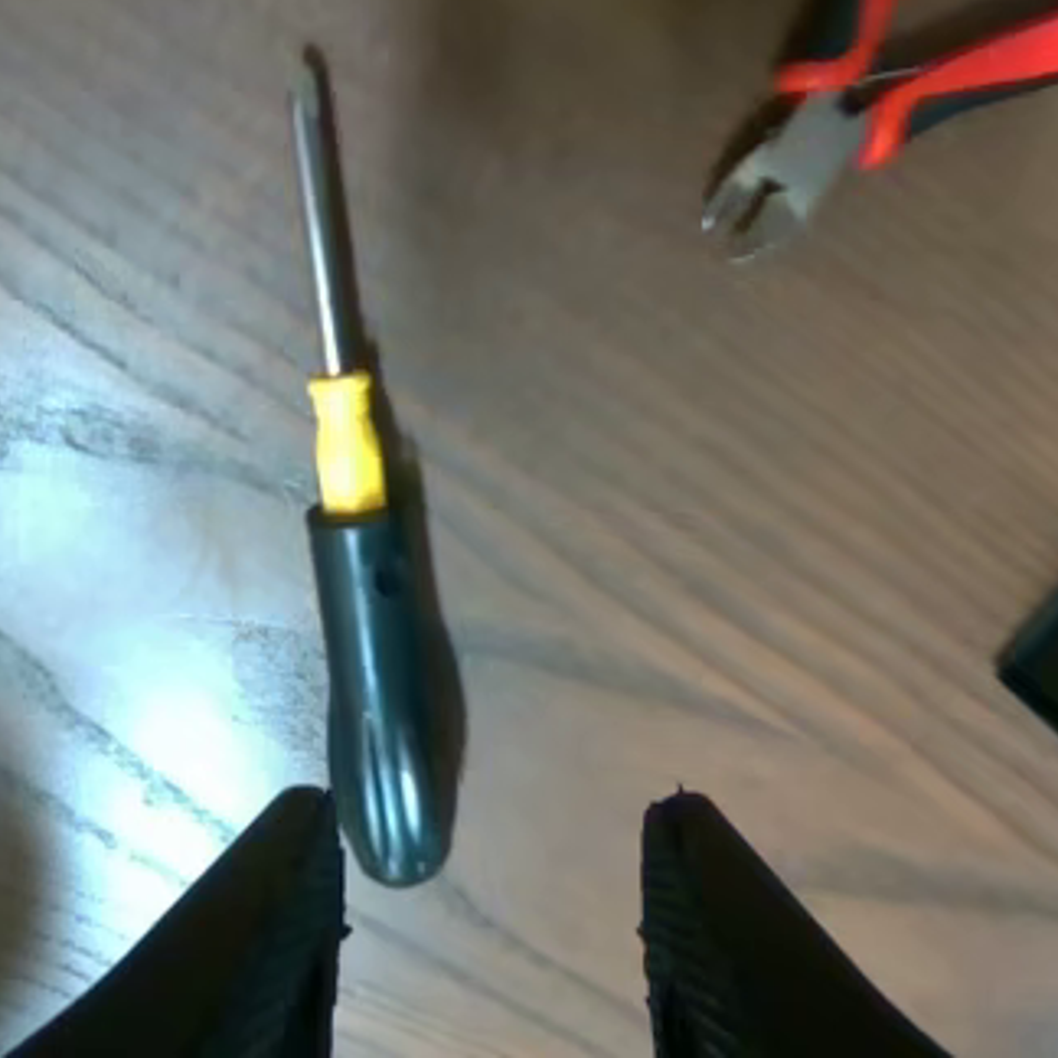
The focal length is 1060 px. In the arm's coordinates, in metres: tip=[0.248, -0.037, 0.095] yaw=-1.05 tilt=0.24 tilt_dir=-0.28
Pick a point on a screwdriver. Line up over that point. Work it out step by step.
Screwdriver: pixel (373, 605)
Where the gripper would land: (403, 516)
Gap right in the image ≈ -0.005 m
Gap up in the image ≈ -0.015 m
Image right, in the arm's axes = (cos(yaw), sin(yaw)) = (cos(-1.05), sin(-1.05)) = (0.498, -0.867)
Image up, in the arm's axes = (-sin(yaw), cos(yaw)) = (0.867, 0.498)
Move = gap right × image right + gap up × image up = -0.005 × (0.498, -0.867) + (-0.015) × (0.867, 0.498) = (-0.015, -0.003) m
Goal = tip + move = (0.248, -0.037) + (-0.015, -0.003) = (0.233, -0.040) m
Distance to move = √((-0.015)² + (-0.003)²) = 0.015 m
Already lined up (within 0.02 m)? 0.015 < 0.02, so yes
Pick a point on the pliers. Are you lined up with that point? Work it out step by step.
Pliers: pixel (844, 112)
Where the gripper would land: (403, 516)
Gap right in the image ≈ 0.076 m
Gap up in the image ≈ 0.067 m
Image right, in the arm's axes = (cos(yaw), sin(yaw)) = (cos(-1.05), sin(-1.05)) = (0.498, -0.867)
Image up, in the arm's axes = (-sin(yaw), cos(yaw)) = (0.867, 0.498)
Move = gap right × image right + gap up × image up = 0.076 × (0.498, -0.867) + 0.067 × (0.867, 0.498) = (0.096, -0.033) m
Goal = tip + move = (0.248, -0.037) + (0.096, -0.033) = (0.344, -0.070) m
Distance to move = √(0.096² + (-0.033)²) = 0.102 m
Lined up (within 0.02 m)? 0.102 ≥ 0.02, so no
